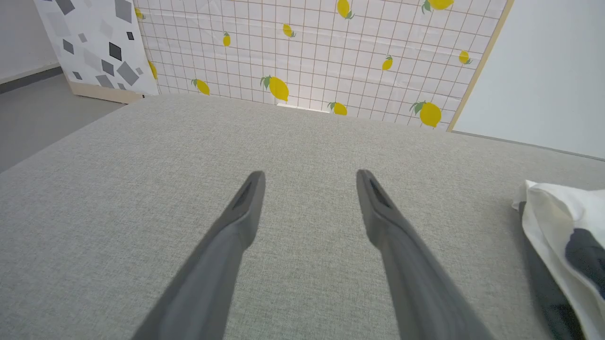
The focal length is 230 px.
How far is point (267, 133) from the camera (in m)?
0.336
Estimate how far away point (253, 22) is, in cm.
78.4
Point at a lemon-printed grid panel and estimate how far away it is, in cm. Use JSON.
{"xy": [306, 57], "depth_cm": 81.6}
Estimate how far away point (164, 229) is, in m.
0.201
